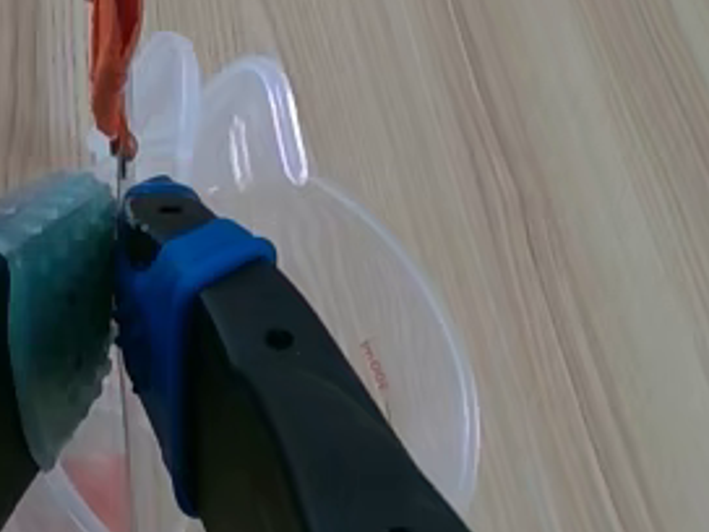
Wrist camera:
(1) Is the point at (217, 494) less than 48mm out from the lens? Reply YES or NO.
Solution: NO
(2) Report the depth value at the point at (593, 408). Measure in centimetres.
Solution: Maybe 35.8cm.
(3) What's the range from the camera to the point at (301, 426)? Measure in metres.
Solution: About 0.078m from the camera.
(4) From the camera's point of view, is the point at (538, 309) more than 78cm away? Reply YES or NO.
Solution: NO
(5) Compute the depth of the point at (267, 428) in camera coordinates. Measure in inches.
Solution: 3.1in or so.
